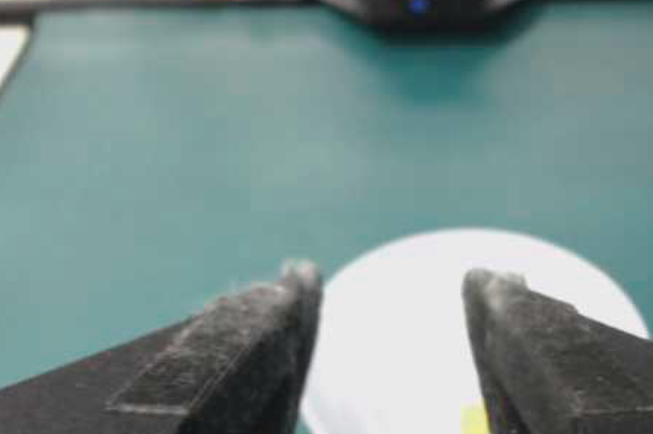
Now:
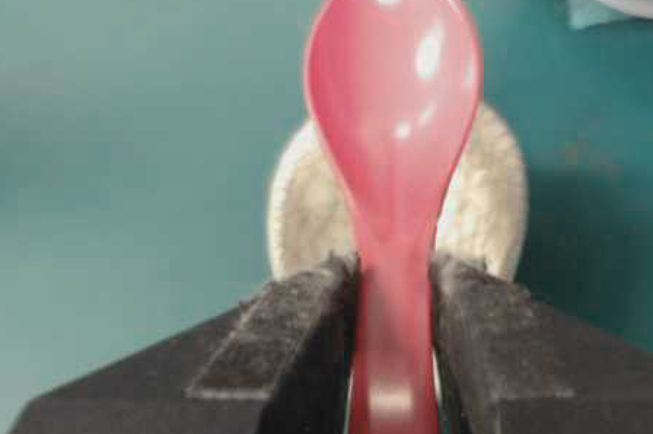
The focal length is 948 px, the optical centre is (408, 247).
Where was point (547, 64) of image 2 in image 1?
out of view
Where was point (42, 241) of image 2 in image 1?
out of view
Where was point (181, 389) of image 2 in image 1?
on the gripper
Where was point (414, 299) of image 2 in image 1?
out of view
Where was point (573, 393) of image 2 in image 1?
on the gripper
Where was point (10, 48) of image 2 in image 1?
out of view
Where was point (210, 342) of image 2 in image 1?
on the gripper
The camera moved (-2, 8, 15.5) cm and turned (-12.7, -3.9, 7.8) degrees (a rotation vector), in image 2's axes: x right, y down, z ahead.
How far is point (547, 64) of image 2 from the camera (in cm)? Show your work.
In image 1: out of view, so can't triangulate
Estimated depth ~ 28.1 cm
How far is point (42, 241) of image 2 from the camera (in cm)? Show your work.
In image 1: out of view, so can't triangulate
Estimated depth ~ 27.6 cm
